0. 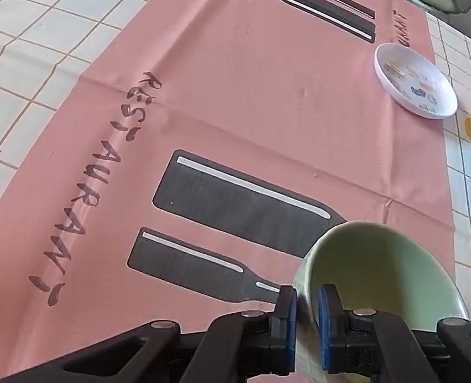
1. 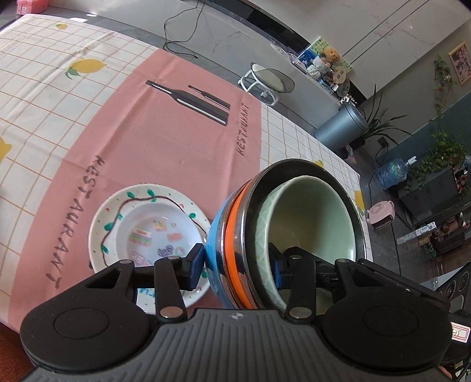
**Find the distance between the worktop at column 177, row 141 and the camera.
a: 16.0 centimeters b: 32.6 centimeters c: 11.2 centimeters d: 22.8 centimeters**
b

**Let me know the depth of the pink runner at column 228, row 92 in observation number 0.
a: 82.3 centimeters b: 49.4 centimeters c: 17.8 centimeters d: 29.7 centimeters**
d

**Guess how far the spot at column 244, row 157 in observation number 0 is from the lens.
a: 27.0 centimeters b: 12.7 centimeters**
a

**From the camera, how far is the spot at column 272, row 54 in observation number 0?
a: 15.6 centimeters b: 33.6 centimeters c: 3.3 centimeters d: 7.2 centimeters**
b

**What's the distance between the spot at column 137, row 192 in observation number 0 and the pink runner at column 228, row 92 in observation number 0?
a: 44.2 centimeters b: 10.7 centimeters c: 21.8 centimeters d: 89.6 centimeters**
b

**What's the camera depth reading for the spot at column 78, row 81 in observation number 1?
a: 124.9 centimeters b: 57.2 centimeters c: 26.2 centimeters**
c

